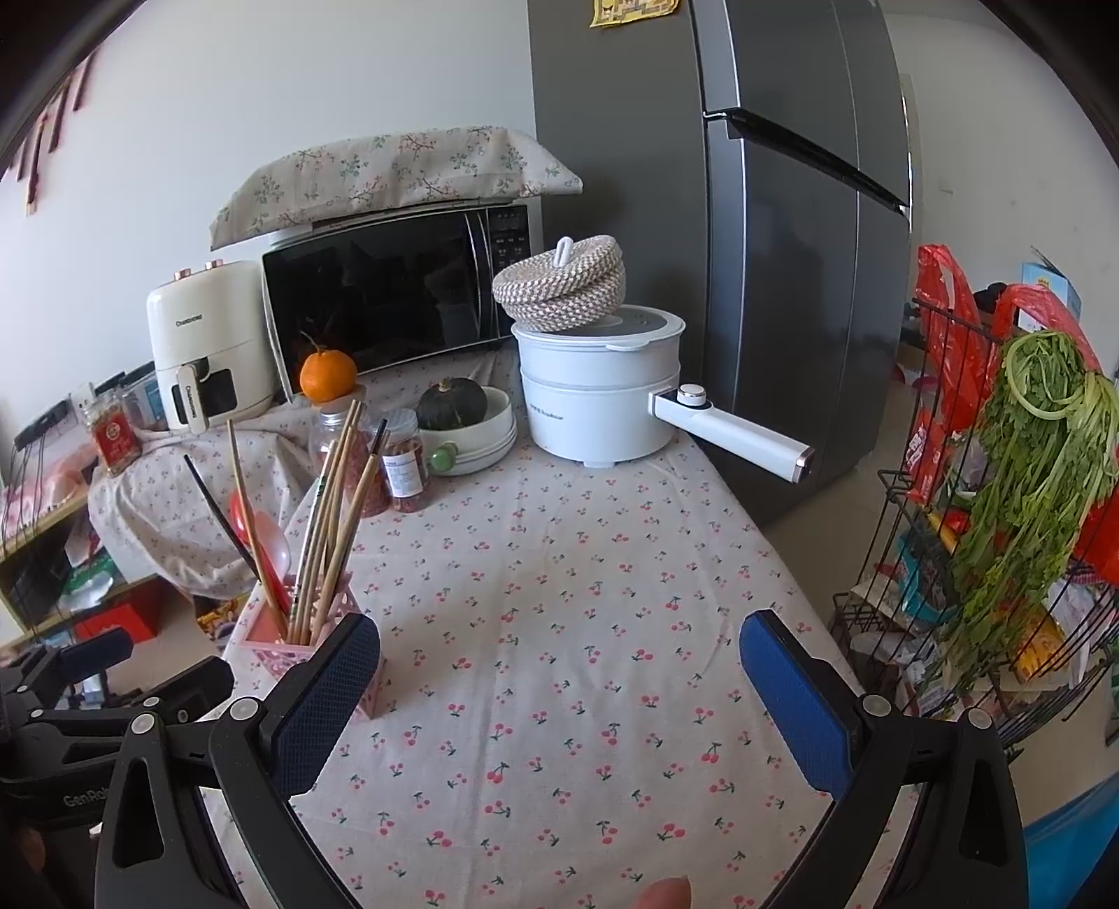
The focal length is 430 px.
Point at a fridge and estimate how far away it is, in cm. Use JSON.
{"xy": [736, 140], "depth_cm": 40.9}
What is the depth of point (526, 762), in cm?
26.0
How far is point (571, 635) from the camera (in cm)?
35.8
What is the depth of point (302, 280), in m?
0.50
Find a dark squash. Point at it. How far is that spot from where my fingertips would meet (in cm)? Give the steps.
Where the fingertips would meet: pixel (566, 610), depth ≈ 12.9 cm
Dark squash: pixel (452, 402), depth ≈ 55.3 cm
Ahead = object depth - fingertip depth = 55.3 - 12.9 = 42.4 cm
Right of the fingertips ≈ -14.7 cm
Down from the fingertips ≈ -15.6 cm
Straight-line distance = sqrt(ahead^2 + right^2 + down^2) = sqrt(42.4^2 + (-14.7)^2 + (-15.6)^2) = 47.5 cm
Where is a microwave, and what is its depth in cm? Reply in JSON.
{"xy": [386, 289], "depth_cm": 58.5}
